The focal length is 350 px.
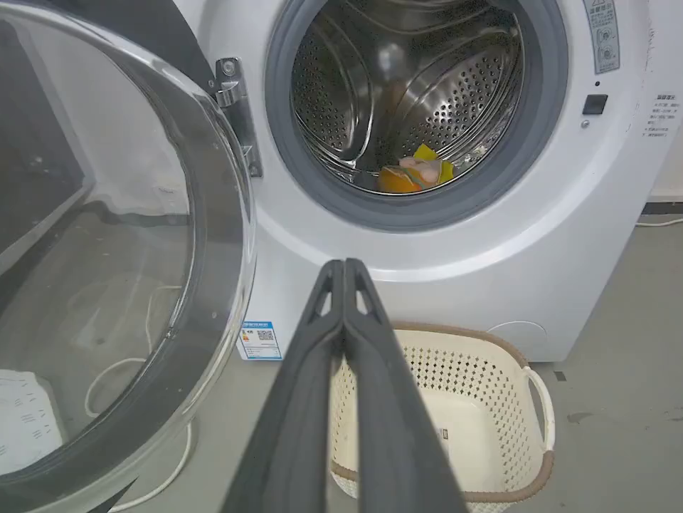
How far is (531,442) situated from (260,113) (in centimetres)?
53.8

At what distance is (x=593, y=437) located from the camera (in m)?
0.553

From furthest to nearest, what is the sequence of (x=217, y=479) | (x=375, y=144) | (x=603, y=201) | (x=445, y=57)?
(x=375, y=144) > (x=445, y=57) > (x=217, y=479) > (x=603, y=201)

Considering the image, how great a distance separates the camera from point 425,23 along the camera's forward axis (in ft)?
2.101

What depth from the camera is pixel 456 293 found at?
0.543 meters

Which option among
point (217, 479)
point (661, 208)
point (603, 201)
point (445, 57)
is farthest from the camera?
point (661, 208)

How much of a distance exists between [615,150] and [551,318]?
0.285m

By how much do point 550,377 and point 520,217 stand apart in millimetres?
364

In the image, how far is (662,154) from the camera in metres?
0.384

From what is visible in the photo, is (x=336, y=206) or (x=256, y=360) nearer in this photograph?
(x=336, y=206)

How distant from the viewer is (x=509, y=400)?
0.530 meters

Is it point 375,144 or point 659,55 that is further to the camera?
point 375,144

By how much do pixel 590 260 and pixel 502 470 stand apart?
33.4 centimetres

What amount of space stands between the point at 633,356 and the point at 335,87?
0.818 meters

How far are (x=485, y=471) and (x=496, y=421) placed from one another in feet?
0.253

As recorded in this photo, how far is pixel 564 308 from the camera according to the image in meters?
0.547

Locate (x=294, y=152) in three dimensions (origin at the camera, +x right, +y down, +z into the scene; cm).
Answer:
(-6.0, -13.1, 43.9)

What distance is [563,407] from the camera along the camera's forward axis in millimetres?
598

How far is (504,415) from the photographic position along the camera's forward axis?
0.541 metres

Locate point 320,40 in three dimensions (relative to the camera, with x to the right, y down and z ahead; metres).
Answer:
(-0.041, -0.426, 0.671)

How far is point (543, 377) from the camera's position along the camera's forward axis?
0.647 metres

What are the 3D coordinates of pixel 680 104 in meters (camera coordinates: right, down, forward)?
(0.370, -0.166, 0.349)

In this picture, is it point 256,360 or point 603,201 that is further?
point 256,360
